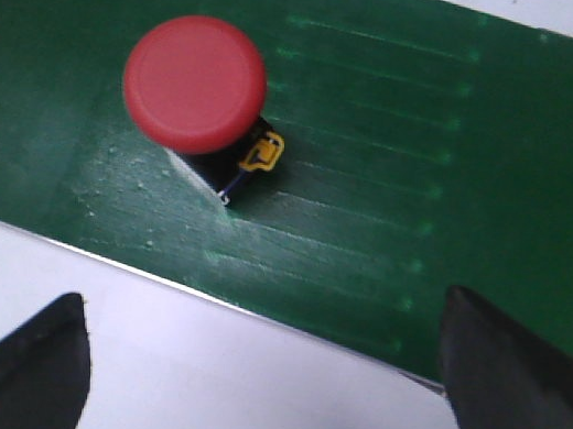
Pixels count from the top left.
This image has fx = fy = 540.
Compute the depth difference, pixel x=98, y=329 minus pixel x=123, y=9. In cm, please. No need to be exact. -> Approximately 5 cm
Compute the depth difference, pixel x=194, y=391 minus pixel x=316, y=99. In cm, please. No need to be exact. -> Approximately 5 cm
Find out if pixel x=287, y=166 is farther than 10 cm from the camera
True or false? -> True
What's the camera's distance to pixel x=79, y=160? In cm, please. No need to be exact. -> Approximately 21 cm
